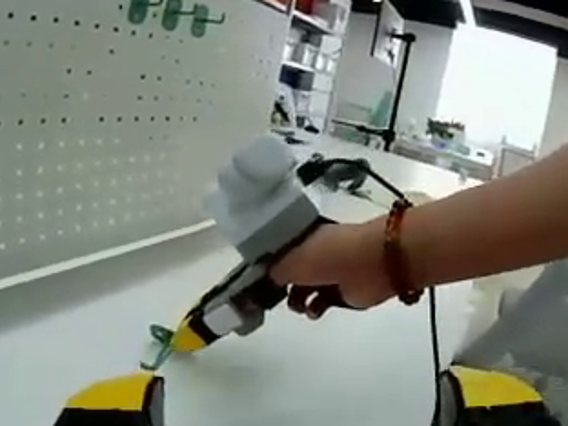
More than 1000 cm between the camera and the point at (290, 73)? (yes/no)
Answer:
No.
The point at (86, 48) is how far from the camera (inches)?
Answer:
14 in.
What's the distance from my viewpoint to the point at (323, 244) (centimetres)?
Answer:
26 cm.
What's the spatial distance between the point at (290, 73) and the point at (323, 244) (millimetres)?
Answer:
4339 mm.
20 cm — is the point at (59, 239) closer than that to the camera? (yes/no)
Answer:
No.
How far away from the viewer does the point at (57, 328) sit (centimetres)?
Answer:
32 cm.
